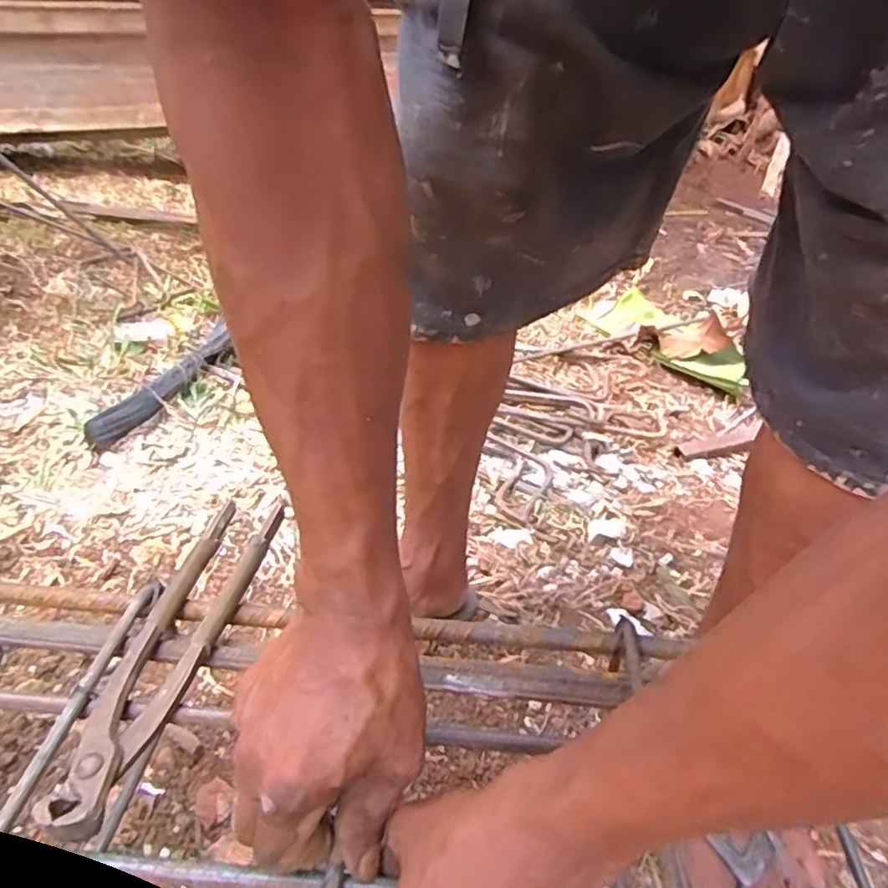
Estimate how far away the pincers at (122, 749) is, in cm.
36.0
